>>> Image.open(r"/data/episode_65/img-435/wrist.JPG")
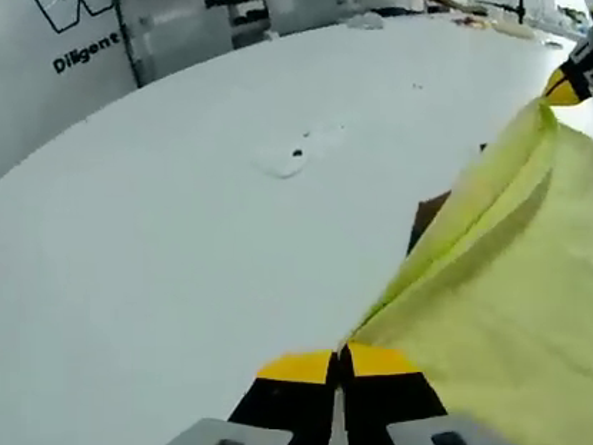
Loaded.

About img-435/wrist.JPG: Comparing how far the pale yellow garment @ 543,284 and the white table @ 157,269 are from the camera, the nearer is the pale yellow garment.
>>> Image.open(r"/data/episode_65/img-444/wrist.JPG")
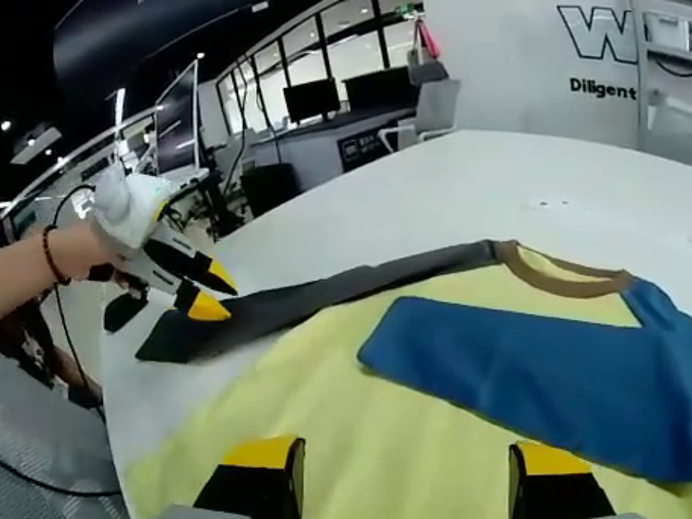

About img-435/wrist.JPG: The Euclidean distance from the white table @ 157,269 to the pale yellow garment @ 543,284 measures twenty-five centimetres.
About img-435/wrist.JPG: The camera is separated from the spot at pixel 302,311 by sixteen centimetres.
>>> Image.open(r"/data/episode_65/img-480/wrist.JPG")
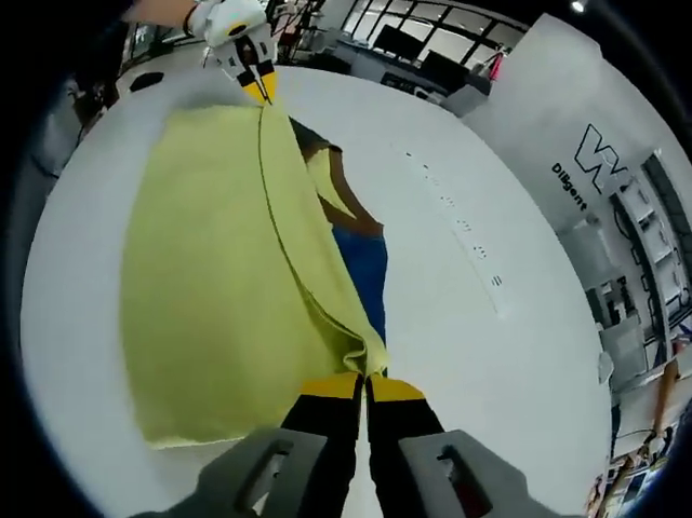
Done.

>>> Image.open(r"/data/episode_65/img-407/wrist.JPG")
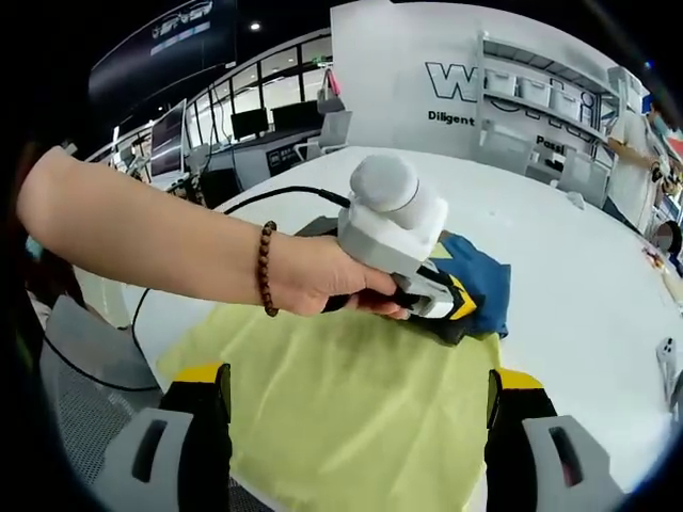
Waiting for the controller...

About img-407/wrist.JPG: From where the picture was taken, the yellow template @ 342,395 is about eighteen centimetres away.
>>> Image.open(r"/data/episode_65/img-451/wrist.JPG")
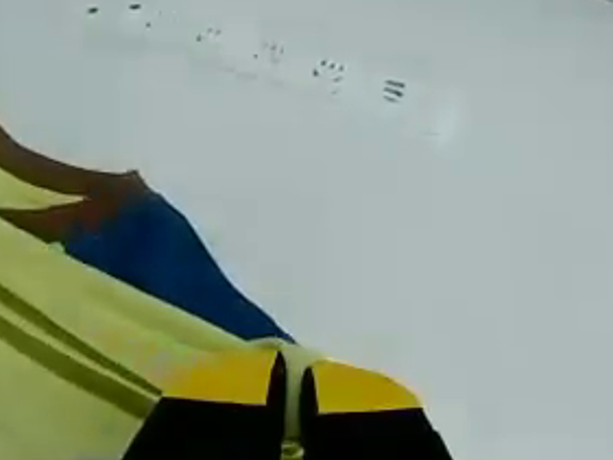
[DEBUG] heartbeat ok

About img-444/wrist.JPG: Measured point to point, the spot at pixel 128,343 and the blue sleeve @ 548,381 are forty-nine centimetres apart.
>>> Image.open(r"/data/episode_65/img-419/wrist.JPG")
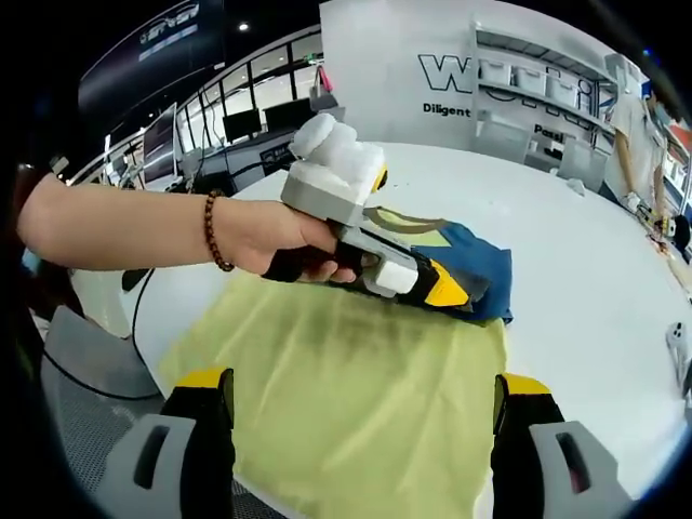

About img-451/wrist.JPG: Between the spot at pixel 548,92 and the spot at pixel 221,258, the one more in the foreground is the spot at pixel 221,258.
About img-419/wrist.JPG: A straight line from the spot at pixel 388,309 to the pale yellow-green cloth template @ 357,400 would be eleven centimetres long.
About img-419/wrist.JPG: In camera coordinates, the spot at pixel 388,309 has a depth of twenty-five centimetres.
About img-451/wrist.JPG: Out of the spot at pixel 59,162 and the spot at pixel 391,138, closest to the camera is the spot at pixel 59,162.
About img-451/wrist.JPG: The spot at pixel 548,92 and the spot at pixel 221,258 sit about twenty-nine centimetres from each other.
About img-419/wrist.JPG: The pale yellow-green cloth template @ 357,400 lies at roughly seventeen centimetres from the camera.
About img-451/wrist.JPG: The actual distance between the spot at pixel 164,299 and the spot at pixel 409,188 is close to thirteen centimetres.
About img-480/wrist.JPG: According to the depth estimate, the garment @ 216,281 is twelve centimetres from the camera.
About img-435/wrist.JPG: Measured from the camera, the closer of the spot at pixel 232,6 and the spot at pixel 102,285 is the spot at pixel 102,285.
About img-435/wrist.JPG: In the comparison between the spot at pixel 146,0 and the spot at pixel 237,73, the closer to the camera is the spot at pixel 237,73.
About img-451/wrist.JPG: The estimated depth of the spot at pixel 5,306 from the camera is thirteen centimetres.
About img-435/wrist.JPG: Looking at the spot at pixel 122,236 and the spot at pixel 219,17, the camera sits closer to the spot at pixel 122,236.
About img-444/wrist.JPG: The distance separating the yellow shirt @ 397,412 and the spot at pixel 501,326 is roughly ten centimetres.
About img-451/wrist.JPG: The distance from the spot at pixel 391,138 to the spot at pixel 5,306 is twenty centimetres.
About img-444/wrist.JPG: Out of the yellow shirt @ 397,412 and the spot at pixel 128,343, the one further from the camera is the spot at pixel 128,343.
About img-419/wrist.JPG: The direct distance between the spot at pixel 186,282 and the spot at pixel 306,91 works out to three hundred eighty centimetres.
